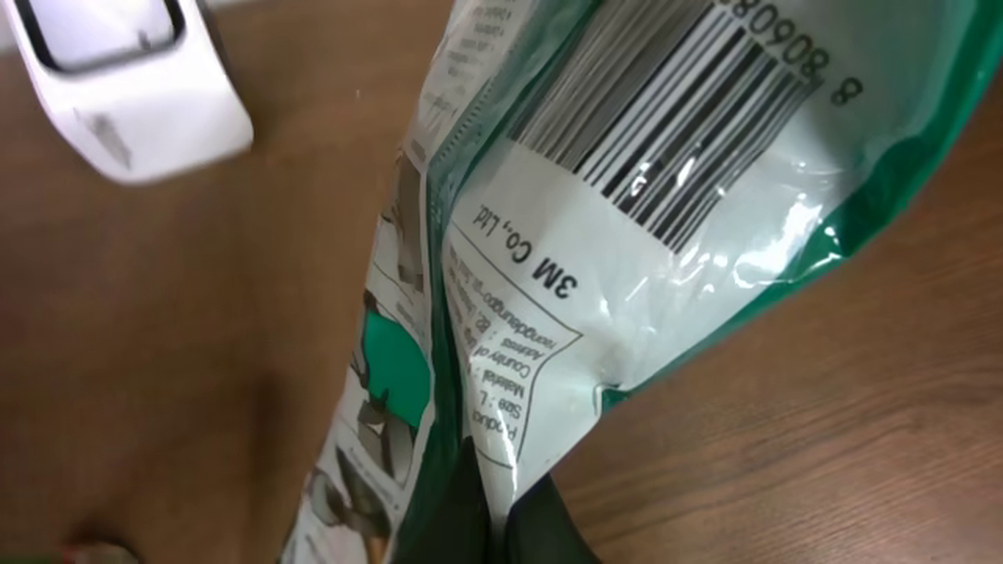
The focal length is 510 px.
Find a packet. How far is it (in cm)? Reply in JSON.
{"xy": [517, 298], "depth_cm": 7.8}
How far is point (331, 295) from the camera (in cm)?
28.8
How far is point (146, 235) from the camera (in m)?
0.30
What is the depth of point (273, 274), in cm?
29.1
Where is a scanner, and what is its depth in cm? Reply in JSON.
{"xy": [127, 79], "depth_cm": 26.2}
